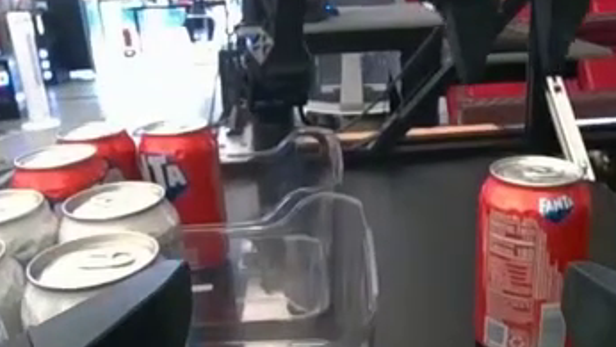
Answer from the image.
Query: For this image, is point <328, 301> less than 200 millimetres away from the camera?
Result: nope
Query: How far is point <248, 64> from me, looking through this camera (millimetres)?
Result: 711 millimetres
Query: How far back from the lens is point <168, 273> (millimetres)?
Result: 95 millimetres
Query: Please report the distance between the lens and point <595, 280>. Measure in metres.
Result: 0.095 metres
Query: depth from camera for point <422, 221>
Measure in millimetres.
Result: 580 millimetres
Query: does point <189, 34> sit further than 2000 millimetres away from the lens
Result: yep
